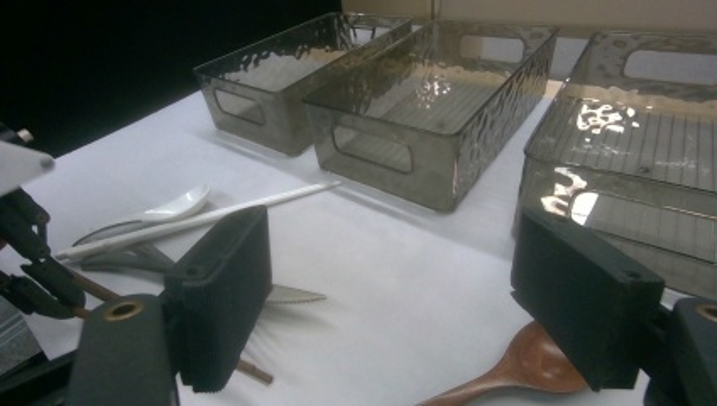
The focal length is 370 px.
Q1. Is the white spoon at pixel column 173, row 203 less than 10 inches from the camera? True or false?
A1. false

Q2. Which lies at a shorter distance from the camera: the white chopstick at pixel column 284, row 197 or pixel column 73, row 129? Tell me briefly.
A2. The white chopstick at pixel column 284, row 197 is closer to the camera.

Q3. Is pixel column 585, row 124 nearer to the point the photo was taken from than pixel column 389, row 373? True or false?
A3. false

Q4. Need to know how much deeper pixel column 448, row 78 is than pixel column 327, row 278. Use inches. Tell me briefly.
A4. By about 8.7 inches.

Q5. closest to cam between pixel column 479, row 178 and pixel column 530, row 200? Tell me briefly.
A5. Pixel column 530, row 200, I think.

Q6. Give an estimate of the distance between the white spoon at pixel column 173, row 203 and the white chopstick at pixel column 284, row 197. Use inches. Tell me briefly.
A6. About 4.3 inches apart.

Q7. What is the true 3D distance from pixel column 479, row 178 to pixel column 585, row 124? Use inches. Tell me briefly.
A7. Best guess: 5.9 inches.

